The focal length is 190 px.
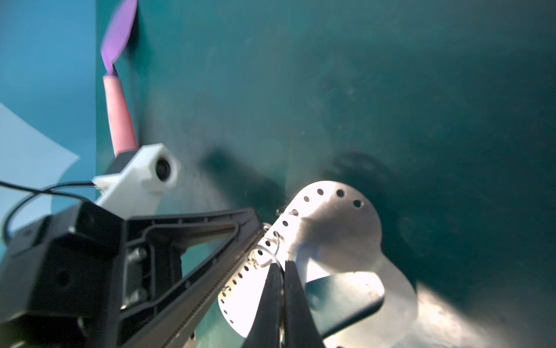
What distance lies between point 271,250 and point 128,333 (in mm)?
76

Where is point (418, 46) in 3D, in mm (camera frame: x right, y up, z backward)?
(62, 47, -87)

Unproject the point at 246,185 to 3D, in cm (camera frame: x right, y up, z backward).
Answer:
(-2.6, -2.0, -15.4)

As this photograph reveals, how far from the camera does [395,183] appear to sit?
0.095 metres

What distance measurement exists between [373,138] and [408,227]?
1.71 inches

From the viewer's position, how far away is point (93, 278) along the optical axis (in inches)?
3.38

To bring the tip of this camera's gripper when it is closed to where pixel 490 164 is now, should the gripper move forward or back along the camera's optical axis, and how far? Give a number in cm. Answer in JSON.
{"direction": "back", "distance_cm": 1.8}

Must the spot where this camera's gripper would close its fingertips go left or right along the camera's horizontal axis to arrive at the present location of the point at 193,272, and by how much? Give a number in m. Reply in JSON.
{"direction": "left", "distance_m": 0.040}

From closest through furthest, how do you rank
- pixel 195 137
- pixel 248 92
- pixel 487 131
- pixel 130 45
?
pixel 487 131
pixel 248 92
pixel 195 137
pixel 130 45

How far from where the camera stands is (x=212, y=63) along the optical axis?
16.9 cm

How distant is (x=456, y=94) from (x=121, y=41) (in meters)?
0.335

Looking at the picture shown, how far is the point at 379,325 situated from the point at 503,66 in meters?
0.121

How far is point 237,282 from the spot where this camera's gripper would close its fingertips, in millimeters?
69

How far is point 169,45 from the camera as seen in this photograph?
20.8cm

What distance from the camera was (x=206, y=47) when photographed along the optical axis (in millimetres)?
172

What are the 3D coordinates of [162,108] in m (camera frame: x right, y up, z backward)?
(-0.135, 0.054, -0.225)

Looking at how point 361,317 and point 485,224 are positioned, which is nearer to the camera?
point 485,224

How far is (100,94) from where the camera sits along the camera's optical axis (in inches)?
14.41

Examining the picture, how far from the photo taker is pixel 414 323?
9.4cm

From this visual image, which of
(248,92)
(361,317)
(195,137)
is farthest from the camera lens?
(195,137)

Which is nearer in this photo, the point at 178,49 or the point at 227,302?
the point at 227,302

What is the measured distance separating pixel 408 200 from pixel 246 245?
0.085 meters

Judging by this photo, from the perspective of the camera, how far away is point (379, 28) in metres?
0.095

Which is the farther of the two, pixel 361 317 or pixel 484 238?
pixel 361 317

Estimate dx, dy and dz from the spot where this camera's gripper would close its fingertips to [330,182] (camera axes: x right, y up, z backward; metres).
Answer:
(0.029, 0.038, -0.014)

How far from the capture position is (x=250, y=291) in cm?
14.4

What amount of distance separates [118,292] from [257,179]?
0.091m
